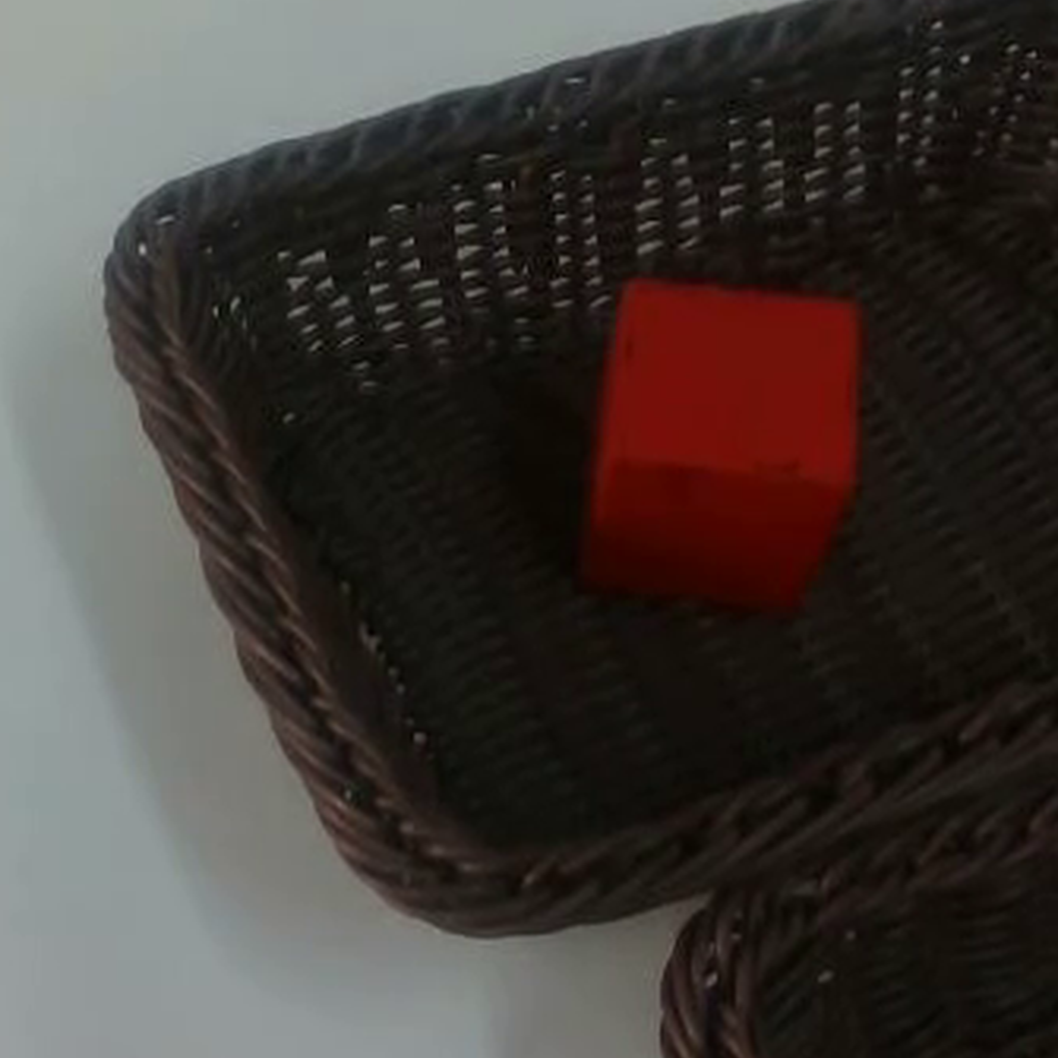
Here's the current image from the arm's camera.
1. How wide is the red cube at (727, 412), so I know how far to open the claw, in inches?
2.0 inches
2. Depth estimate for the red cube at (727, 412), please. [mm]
399 millimeters
